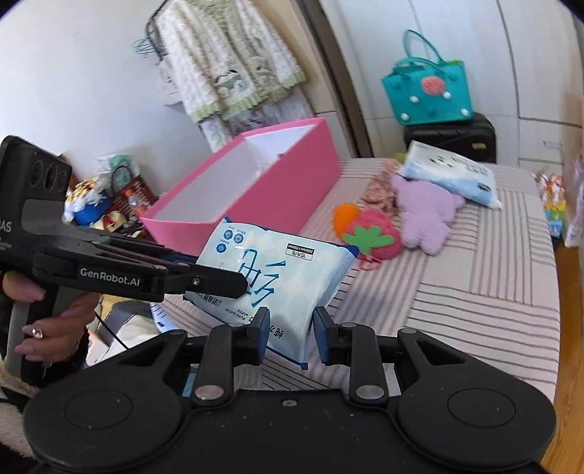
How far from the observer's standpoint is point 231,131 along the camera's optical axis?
42.65 inches

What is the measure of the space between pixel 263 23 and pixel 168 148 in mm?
894

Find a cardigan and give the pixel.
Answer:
(226, 62)

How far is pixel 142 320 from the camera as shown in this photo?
0.774m

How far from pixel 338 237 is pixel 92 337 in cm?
86.8

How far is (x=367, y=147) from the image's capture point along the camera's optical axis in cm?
132.2

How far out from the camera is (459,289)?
22.7cm

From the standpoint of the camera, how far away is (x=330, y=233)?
1.191 ft

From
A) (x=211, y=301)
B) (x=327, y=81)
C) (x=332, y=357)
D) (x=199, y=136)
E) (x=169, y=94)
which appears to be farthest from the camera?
(x=199, y=136)

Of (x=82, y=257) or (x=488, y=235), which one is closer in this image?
(x=82, y=257)

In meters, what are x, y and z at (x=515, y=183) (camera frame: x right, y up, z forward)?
(0.333, 0.103, 0.288)

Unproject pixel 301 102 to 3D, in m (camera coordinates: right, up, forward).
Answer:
(0.064, 0.756, 1.218)

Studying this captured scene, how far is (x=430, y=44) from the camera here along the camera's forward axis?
674 millimetres

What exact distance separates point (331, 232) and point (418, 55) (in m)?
0.922

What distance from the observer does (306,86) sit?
1.182 meters

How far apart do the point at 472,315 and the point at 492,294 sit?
3.3cm

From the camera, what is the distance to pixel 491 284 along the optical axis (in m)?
0.213

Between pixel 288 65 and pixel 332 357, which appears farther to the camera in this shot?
pixel 288 65
